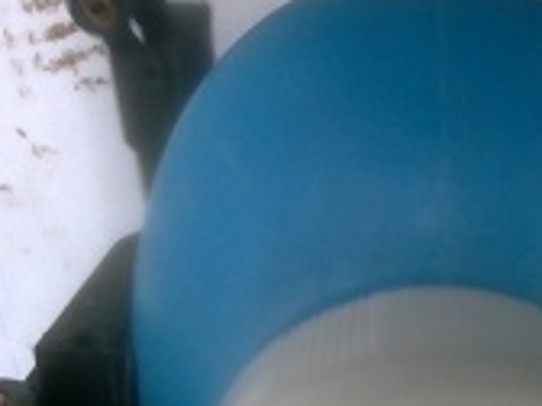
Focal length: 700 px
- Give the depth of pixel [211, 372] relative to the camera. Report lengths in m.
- ~0.086 meters
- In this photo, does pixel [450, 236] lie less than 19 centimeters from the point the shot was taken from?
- yes
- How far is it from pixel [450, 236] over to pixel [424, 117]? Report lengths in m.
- ~0.014 meters
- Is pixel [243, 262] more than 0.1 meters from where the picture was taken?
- no
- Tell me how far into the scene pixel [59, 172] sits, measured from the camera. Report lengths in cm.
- ~29.5 centimeters
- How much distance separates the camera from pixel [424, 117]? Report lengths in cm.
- ~8.2 centimeters
